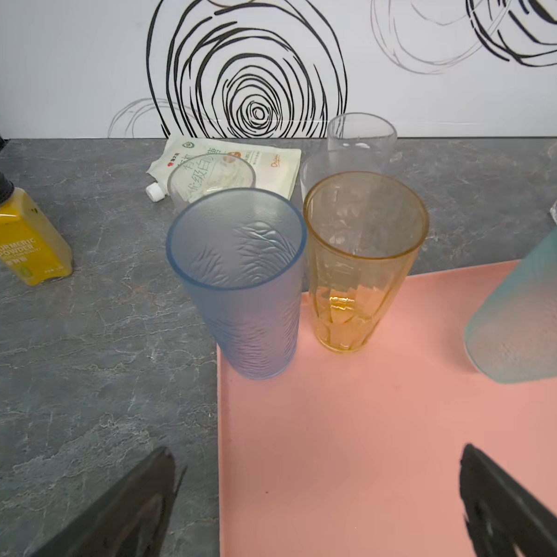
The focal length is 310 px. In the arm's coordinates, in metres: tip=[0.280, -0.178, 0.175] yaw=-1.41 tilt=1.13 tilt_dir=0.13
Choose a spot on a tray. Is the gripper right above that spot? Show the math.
Tray: at (343, 437)
Going straight down, the gripper lands at: (297, 511)
Error right in the picture: about 0.037 m
Error up in the picture: about 0.046 m
Picture right, in the arm's axes = (cos(yaw), sin(yaw)) = (cos(-1.41), sin(-1.41)) = (0.160, -0.987)
Picture up, in the arm's axes = (-sin(yaw), cos(yaw)) = (0.987, 0.160)
Move = error right * picture right + error up * picture up = 0.037 * (0.160, -0.987) + 0.046 * (0.987, 0.160) = (0.051, -0.029) m
Target = tip + move = (0.280, -0.178) + (0.051, -0.029) = (0.331, -0.207) m
Length of the move = sqrt(0.051^2 + (-0.029)^2) = 0.059 m
Lined up (within 0.02 m)? 0.059 >= 0.02, so no
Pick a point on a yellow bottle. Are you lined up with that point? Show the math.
Yellow bottle: at (6, 221)
Going straight down, the gripper lands at: (297, 511)
Error right in the picture: about -0.264 m
Error up in the picture: about 0.193 m
Picture right, in the arm's axes = (cos(yaw), sin(yaw)) = (cos(-1.41), sin(-1.41)) = (0.160, -0.987)
Picture up, in the arm's axes = (-sin(yaw), cos(yaw)) = (0.987, 0.160)
Move = error right * picture right + error up * picture up = -0.264 * (0.160, -0.987) + 0.193 * (0.987, 0.160) = (0.148, 0.291) m
Target = tip + move = (0.280, -0.178) + (0.148, 0.291) = (0.428, 0.113) m
Length of the move = sqrt(0.148^2 + 0.291^2) = 0.326 m
Lined up (within 0.02 m)? 0.326 >= 0.02, so no
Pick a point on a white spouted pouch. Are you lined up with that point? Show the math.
White spouted pouch: at (275, 163)
Going straight down, the gripper lands at: (297, 511)
Error right in the picture: about -0.043 m
Error up in the picture: about 0.383 m
Picture right, in the arm's axes = (cos(yaw), sin(yaw)) = (cos(-1.41), sin(-1.41)) = (0.160, -0.987)
Picture up, in the arm's axes = (-sin(yaw), cos(yaw)) = (0.987, 0.160)
Move = error right * picture right + error up * picture up = -0.043 * (0.160, -0.987) + 0.383 * (0.987, 0.160) = (0.371, 0.104) m
Target = tip + move = (0.280, -0.178) + (0.371, 0.104) = (0.651, -0.074) m
Length of the move = sqrt(0.371^2 + 0.104^2) = 0.385 m
Lined up (within 0.02 m)? 0.385 >= 0.02, so no
